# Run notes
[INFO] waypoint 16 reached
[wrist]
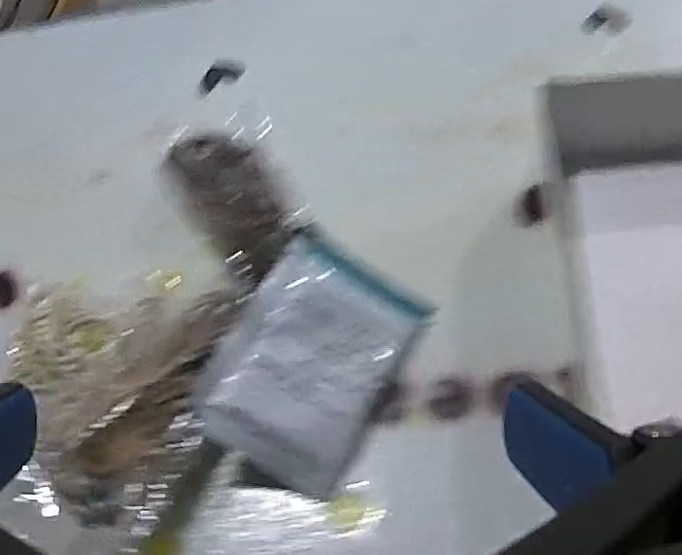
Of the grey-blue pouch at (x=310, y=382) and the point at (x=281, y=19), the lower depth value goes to the grey-blue pouch at (x=310, y=382).
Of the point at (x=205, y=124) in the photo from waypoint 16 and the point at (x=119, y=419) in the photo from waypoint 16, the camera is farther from the point at (x=205, y=124) in the photo from waypoint 16.
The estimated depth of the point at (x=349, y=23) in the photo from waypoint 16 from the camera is 18.7 in.
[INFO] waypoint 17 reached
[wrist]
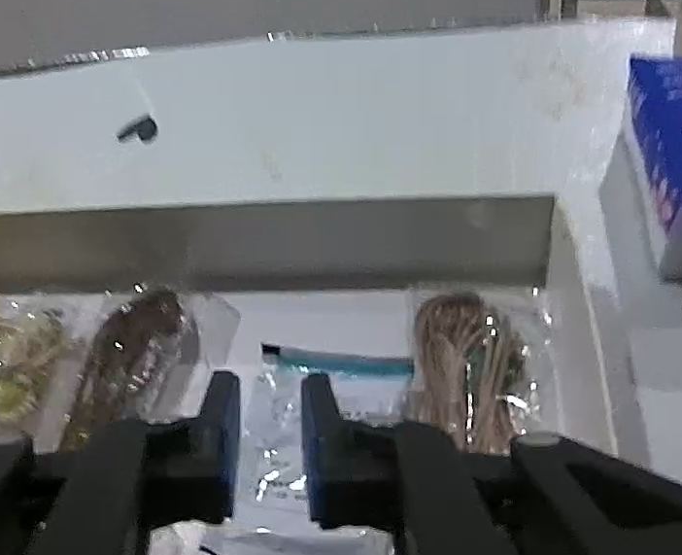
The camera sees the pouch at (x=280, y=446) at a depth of 11.9 in.
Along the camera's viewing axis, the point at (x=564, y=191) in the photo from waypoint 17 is 15.1 in out.
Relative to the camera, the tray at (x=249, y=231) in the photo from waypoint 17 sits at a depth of 13.4 in.
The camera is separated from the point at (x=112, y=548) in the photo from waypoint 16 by 10.8 in.
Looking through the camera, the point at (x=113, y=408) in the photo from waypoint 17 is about 12.1 in away.
